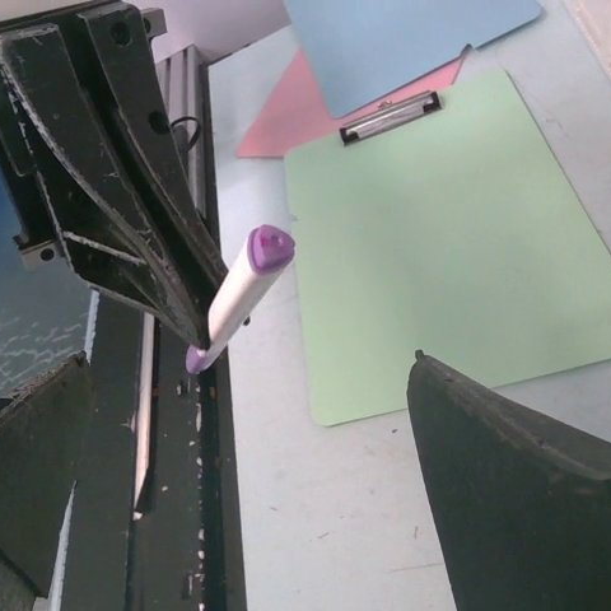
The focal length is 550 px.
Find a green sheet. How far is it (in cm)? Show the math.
Pixel: (455, 264)
Edges: (298, 278), (581, 207)
Span in the image = √((581 - 298)² + (278 - 207)²) = 292 px
Physical span ≈ 21.7 cm
Distance from the camera = focal length · physical span / span in the image = 550 · 21.7 / 292 = 40.9 cm
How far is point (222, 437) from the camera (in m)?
0.423
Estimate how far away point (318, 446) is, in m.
0.380
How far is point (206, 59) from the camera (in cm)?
83.6
